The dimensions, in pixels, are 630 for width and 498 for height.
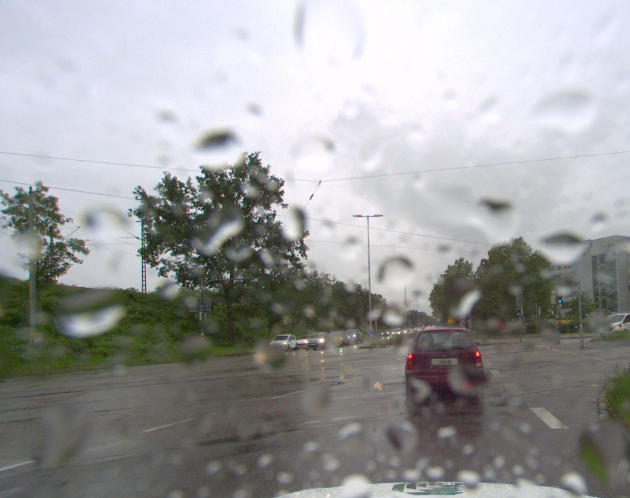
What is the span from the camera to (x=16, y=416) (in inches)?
391

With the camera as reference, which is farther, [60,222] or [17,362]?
[60,222]

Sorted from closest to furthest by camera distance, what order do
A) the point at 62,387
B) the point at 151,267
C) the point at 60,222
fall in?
the point at 62,387, the point at 60,222, the point at 151,267

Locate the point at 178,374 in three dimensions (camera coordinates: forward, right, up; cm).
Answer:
(1862, -529, -506)

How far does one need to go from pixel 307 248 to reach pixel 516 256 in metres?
34.1

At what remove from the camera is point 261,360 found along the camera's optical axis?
23.9 meters

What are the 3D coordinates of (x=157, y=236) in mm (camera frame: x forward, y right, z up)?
(46632, -14173, 827)

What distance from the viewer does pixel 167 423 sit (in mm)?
7781

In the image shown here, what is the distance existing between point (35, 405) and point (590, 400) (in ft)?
40.4

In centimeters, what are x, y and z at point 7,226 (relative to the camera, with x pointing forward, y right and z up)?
(3534, -1971, 98)

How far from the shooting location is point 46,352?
28128mm

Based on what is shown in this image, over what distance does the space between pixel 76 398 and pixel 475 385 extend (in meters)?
9.90

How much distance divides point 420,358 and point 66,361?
2370 cm

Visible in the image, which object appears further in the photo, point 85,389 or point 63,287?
point 63,287

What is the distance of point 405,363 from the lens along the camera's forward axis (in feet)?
26.0

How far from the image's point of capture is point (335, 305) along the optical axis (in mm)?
71024

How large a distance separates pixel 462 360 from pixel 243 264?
153ft

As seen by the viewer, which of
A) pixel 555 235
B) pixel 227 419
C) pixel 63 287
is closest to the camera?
pixel 227 419

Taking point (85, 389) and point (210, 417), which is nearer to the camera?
point (210, 417)

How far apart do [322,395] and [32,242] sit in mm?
32423

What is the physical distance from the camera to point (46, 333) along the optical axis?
30082 millimetres

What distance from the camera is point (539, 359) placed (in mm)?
14421

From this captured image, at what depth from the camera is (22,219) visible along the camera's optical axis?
35.3 metres
